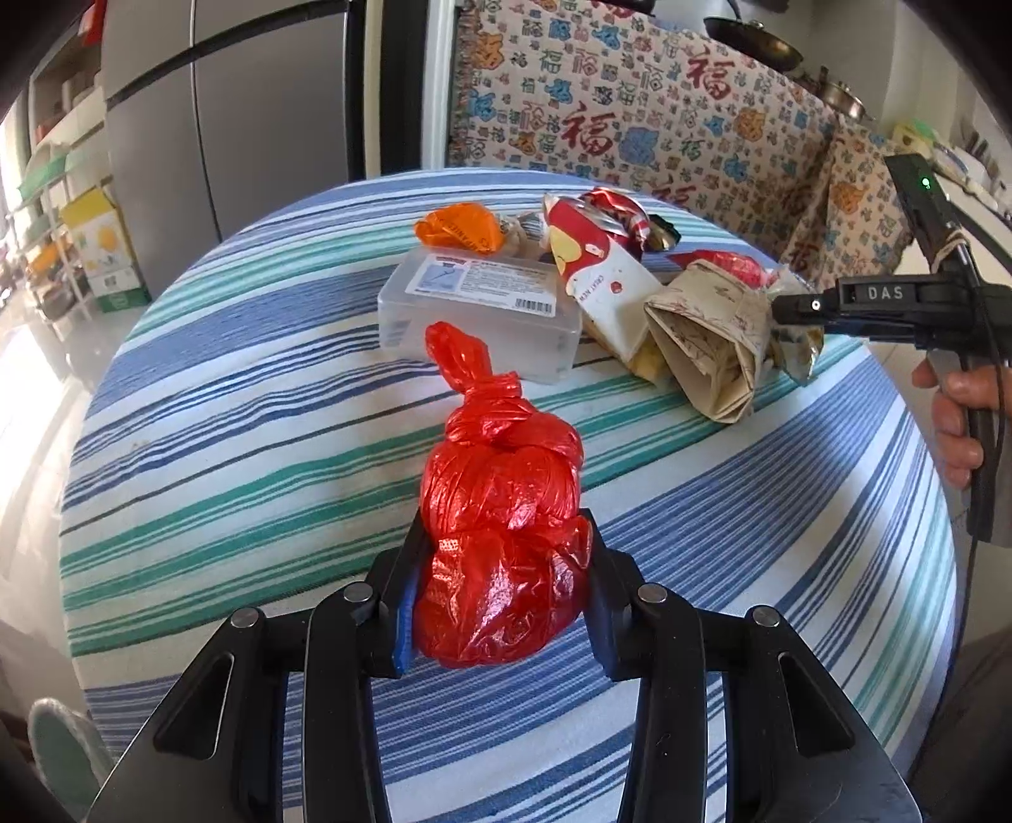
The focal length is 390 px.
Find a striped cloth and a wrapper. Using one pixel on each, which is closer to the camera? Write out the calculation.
Striped cloth: pixel (251, 452), depth ≈ 13.6 cm
Wrapper: pixel (504, 584), depth ≈ 8.5 cm
Depths: 8.5 < 13.6
Answer: wrapper
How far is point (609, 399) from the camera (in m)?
0.175
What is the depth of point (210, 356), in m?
0.166
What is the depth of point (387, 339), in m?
0.169
